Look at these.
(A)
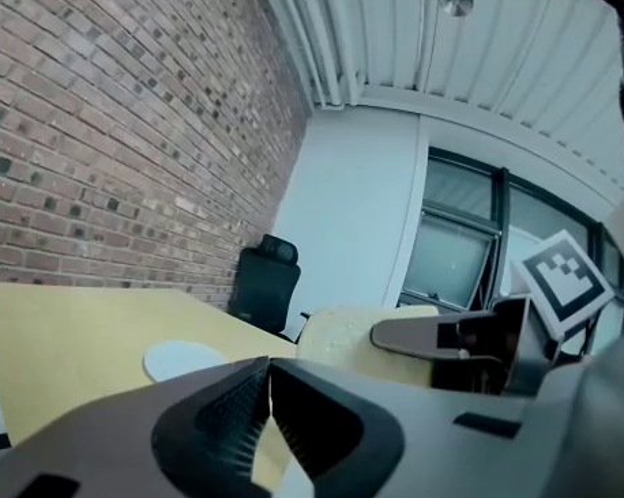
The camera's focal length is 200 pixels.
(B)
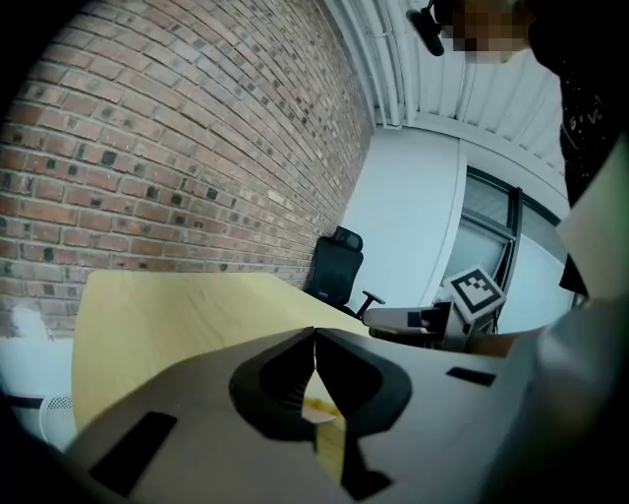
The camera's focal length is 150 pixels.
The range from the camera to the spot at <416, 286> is 50 in.
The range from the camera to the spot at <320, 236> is 54 in.
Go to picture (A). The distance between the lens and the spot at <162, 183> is 28 in.
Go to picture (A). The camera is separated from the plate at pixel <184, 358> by 12 in.
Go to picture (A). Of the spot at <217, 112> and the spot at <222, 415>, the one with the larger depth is the spot at <217, 112>.
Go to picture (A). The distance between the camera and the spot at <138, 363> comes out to 9 in.
